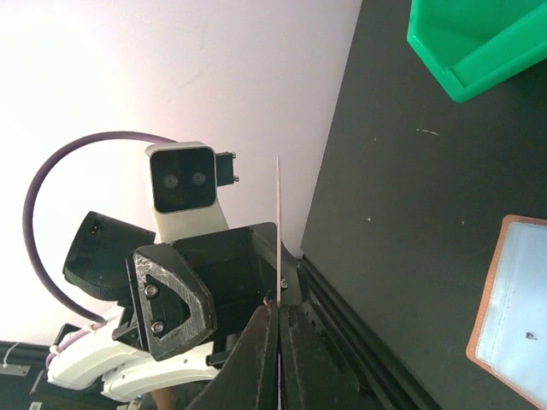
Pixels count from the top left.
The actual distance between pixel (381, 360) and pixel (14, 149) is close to 705 millimeters.
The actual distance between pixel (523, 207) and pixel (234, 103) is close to 554 millimeters.
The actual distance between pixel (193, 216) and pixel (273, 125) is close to 503 millimeters.
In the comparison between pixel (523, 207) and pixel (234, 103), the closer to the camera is pixel (523, 207).
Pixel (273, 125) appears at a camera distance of 695 millimeters.
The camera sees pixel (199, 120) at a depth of 670 millimeters.
